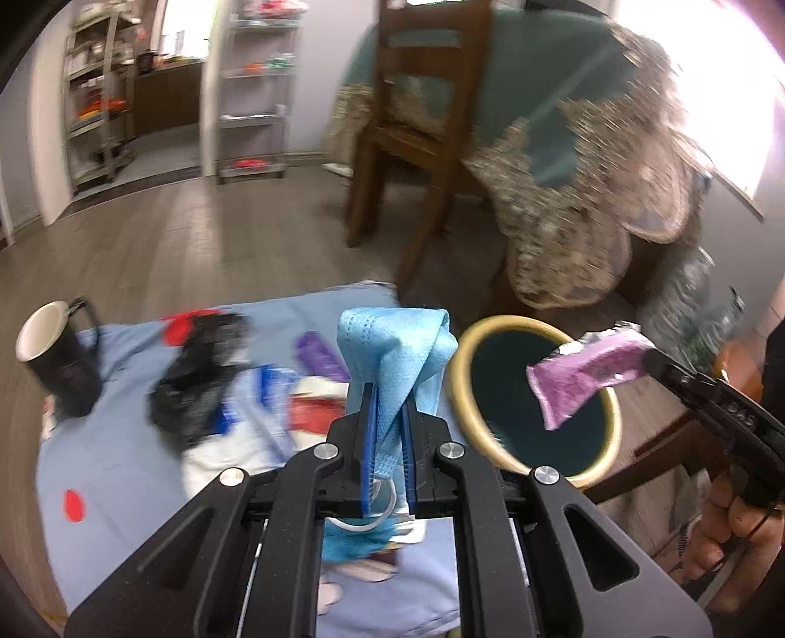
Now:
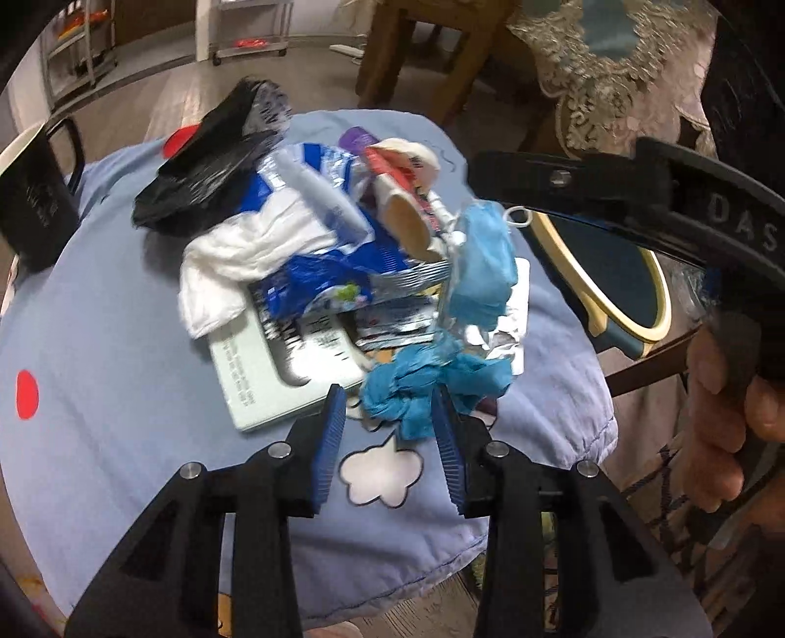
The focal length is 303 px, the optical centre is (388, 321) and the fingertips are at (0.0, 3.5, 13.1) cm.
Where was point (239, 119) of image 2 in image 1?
[208, 355]
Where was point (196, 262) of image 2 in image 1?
[191, 464]
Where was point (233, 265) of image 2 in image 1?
[213, 471]
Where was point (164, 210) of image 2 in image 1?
[167, 422]
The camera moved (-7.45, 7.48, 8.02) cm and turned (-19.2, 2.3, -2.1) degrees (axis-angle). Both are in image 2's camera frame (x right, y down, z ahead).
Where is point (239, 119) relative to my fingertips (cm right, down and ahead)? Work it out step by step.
Same point in image 1: (208, 355)
Lens distortion: too large to triangulate
Depth ≈ 13.8 cm
Right of the camera ≈ -9.2 cm
Down from the camera ≈ -12.4 cm
From the fingertips = (right, down, depth) − fingertips = (-9.2, -12.4, 13.8) − (0.0, 3.5, 13.1) = (-9.2, -15.9, 0.7) cm
Is that point where the fingertips would close? no
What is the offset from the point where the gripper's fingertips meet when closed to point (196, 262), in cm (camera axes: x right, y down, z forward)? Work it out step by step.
Same point in image 1: (191, 464)
Lens distortion: too large to triangulate
Depth ≈ 13.5 cm
Right of the camera ≈ -10.2 cm
Down from the camera ≈ -3.1 cm
From the fingertips = (right, down, depth) − fingertips = (-10.2, -3.1, 13.5) − (0.0, 3.5, 13.1) = (-10.2, -6.6, 0.4) cm
Is that point where the fingertips would close? no
